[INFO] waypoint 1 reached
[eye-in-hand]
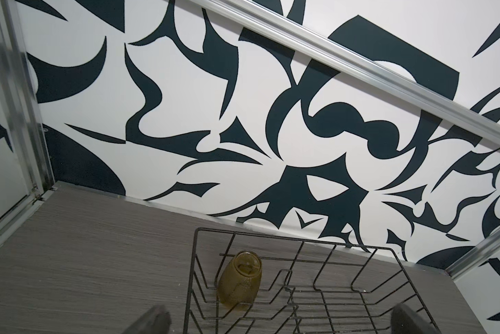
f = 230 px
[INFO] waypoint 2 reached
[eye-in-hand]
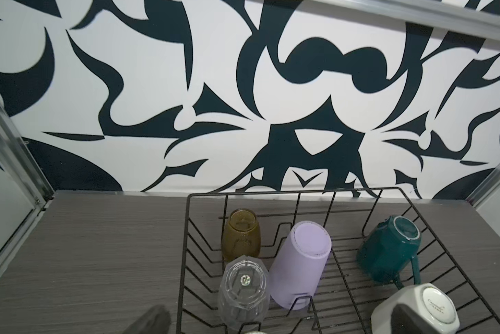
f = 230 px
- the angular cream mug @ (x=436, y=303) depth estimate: 12.5 inches.
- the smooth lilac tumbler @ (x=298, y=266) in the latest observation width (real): 2.7 inches.
